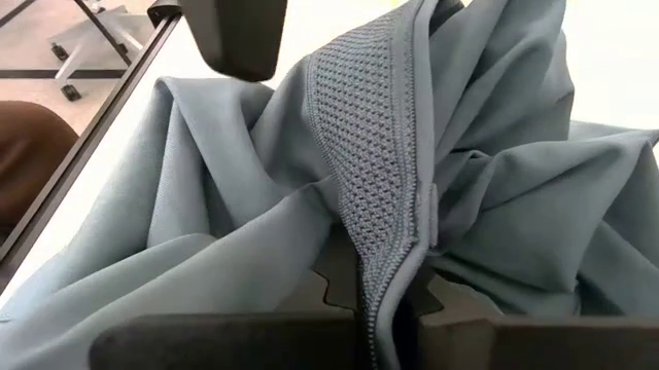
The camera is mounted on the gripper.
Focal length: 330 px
(1) i need the depth for the point at [231, 226]
Solution: 116 millimeters
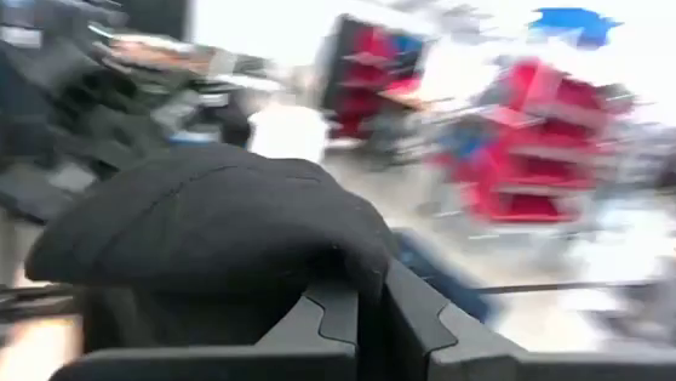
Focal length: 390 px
(2) i need the depth for the point at [437, 137]
Solution: 3924 millimeters
